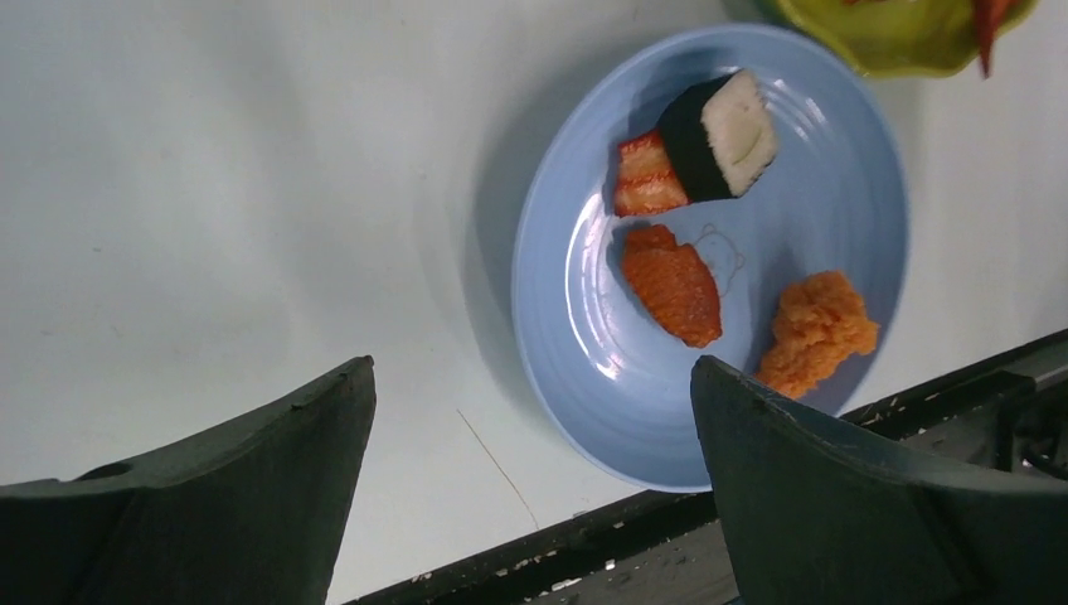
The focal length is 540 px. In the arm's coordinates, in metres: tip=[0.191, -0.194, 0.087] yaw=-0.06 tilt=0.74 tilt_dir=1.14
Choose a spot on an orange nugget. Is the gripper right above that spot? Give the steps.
Orange nugget: at (665, 270)
Going straight down, the gripper lands at: (472, 314)
Error right in the picture: about 0.079 m
Error up in the picture: about 0.018 m
Picture right, in the arm's axes = (cos(yaw), sin(yaw)) = (cos(-0.06), sin(-0.06)) = (0.998, -0.060)
Picture up, in the arm's axes = (-sin(yaw), cos(yaw)) = (0.060, 0.998)
Move = error right * picture right + error up * picture up = 0.079 * (0.998, -0.060) + 0.018 * (0.060, 0.998) = (0.080, 0.013) m
Goal = tip + move = (0.191, -0.194) + (0.080, 0.013) = (0.271, -0.181) m
Length of the move = sqrt(0.080^2 + 0.013^2) = 0.081 m
Lined up (within 0.02 m)? 0.081 >= 0.02, so no
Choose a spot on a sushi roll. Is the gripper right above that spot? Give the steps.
Sushi roll: at (717, 129)
Going straight down, the gripper lands at: (472, 314)
Error right in the picture: about 0.088 m
Error up in the picture: about 0.073 m
Picture right, in the arm's axes = (cos(yaw), sin(yaw)) = (cos(-0.06), sin(-0.06)) = (0.998, -0.060)
Picture up, in the arm's axes = (-sin(yaw), cos(yaw)) = (0.060, 0.998)
Move = error right * picture right + error up * picture up = 0.088 * (0.998, -0.060) + 0.073 * (0.060, 0.998) = (0.092, 0.068) m
Goal = tip + move = (0.191, -0.194) + (0.092, 0.068) = (0.283, -0.126) m
Length of the move = sqrt(0.092^2 + 0.068^2) = 0.114 m
Lined up (within 0.02 m)? 0.114 >= 0.02, so no
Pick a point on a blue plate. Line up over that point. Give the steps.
Blue plate: at (818, 219)
Going straight down, the gripper lands at: (472, 314)
Error right in the picture: about 0.176 m
Error up in the picture: about 0.037 m
Picture right, in the arm's axes = (cos(yaw), sin(yaw)) = (cos(-0.06), sin(-0.06)) = (0.998, -0.060)
Picture up, in the arm's axes = (-sin(yaw), cos(yaw)) = (0.060, 0.998)
Move = error right * picture right + error up * picture up = 0.176 * (0.998, -0.060) + 0.037 * (0.060, 0.998) = (0.178, 0.026) m
Goal = tip + move = (0.191, -0.194) + (0.178, 0.026) = (0.369, -0.168) m
Length of the move = sqrt(0.178^2 + 0.026^2) = 0.180 m
Lined up to begin with (within 0.02 m)? 0.180 >= 0.02, so no
